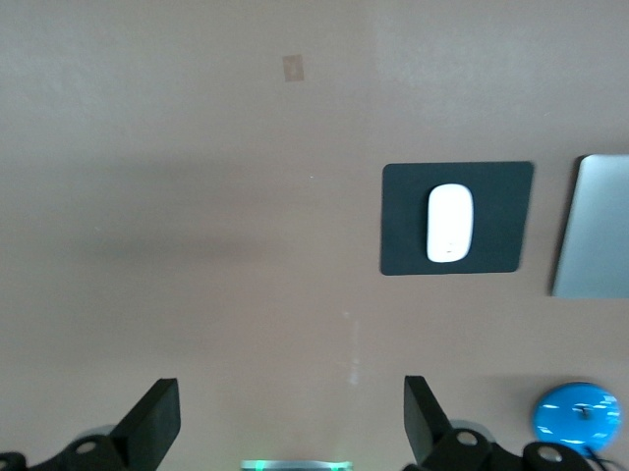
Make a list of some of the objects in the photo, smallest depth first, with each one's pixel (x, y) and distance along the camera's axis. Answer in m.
1. white computer mouse: [450, 211], 0.514 m
2. black mouse pad: [500, 190], 0.519 m
3. blue round object: [580, 416], 0.617 m

